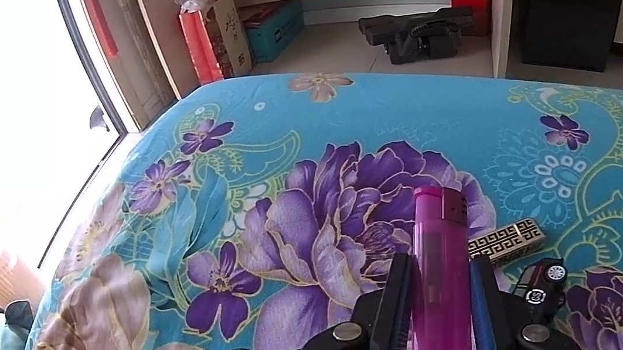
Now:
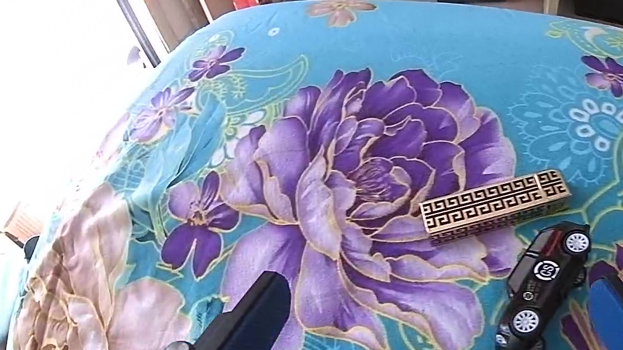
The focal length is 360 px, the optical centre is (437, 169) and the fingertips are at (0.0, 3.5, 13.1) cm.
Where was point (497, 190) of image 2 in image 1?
[485, 240]
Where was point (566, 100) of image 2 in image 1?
[531, 158]
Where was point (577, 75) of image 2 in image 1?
[538, 135]
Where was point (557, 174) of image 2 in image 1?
[531, 222]
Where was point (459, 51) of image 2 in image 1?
[435, 121]
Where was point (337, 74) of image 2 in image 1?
[328, 148]
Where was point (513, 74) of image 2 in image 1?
[484, 139]
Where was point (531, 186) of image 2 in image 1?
[512, 233]
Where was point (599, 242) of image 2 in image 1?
[571, 270]
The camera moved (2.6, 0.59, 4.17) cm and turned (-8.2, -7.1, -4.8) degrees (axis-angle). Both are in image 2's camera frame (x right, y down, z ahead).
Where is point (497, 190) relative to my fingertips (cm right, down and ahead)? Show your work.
Same point in image 1: (485, 240)
Lens distortion: small
With the camera's turn undone = (485, 240) rotated by (8.2, 7.1, 4.8) degrees = (526, 194)
Shift in x = 526 - 497 = 29 px
Pixels from centre = 526 - 437 = 89 px
Depth = (focal length * move right - pixels from centre * move ahead) / shift = (360 * 2.6 - 89 * 4.17) / 29 = (936 - 371.13) / 29 = 564.87 / 29 = 19.5 cm
Right of the camera = (x - centre x) * depth / focal length = (497 - 437) * 19.5 / 360 = 3.2 cm
Down from the camera = (y - centre y) * depth / focal length = (190 - 169) * 19.5 / 360 = 1.1 cm
From the fingertips = (right, down, depth) - fingertips = (3.2, 1.1, 19.5) - (0.0, 3.5, 13.1) = (3.2, -2.4, 6.4) cm
Would the fingertips close on that exact spot? no
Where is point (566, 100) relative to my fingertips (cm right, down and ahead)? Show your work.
Same point in image 1: (531, 158)
Lens distortion: too large to triangulate
Depth by eye ~ 23.6 cm
Right of the camera ~ 9.0 cm
Down from the camera ~ -4.8 cm
From the fingertips = (right, down, depth) - fingertips = (9.0, -4.8, 23.6) - (0.0, 3.5, 13.1) = (9.0, -8.3, 10.5) cm
Would the fingertips close on that exact spot? no
